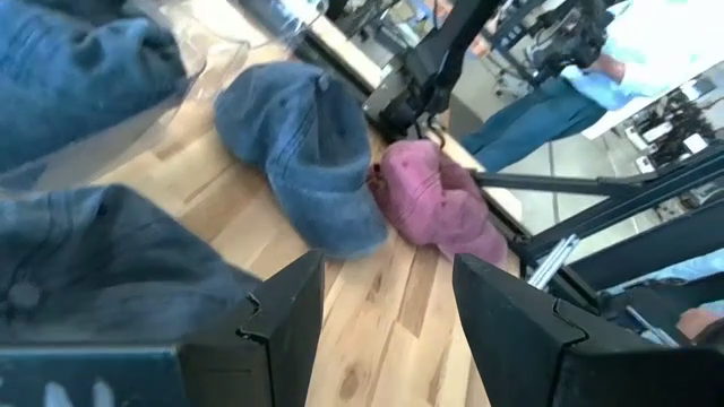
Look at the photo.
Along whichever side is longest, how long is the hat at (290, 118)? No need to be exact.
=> About 27cm.
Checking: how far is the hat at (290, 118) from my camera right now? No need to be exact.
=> About 40cm.
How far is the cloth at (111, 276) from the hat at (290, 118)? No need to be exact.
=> About 23cm.
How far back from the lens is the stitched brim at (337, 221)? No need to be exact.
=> About 44cm.
